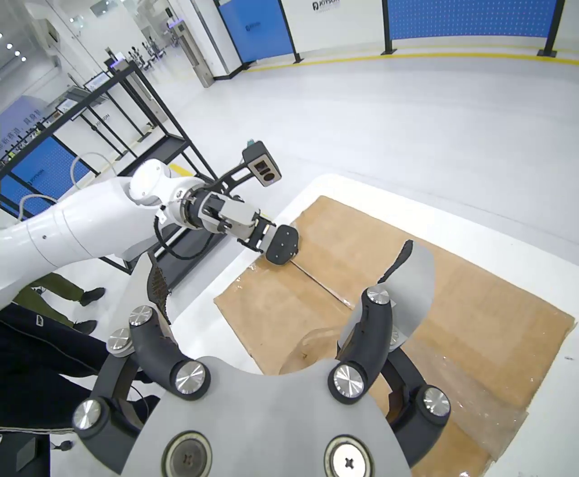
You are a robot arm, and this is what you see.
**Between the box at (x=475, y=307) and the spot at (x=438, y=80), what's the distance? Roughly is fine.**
approximately 2.4 metres

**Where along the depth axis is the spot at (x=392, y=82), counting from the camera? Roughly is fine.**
approximately 2.0 metres

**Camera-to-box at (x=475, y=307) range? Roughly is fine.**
approximately 0.2 metres

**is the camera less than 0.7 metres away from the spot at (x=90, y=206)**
yes

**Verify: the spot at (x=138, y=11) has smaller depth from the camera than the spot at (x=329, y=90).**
no

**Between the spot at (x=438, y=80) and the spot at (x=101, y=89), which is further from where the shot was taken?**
the spot at (x=438, y=80)

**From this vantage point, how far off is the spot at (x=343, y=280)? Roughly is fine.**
approximately 0.3 metres

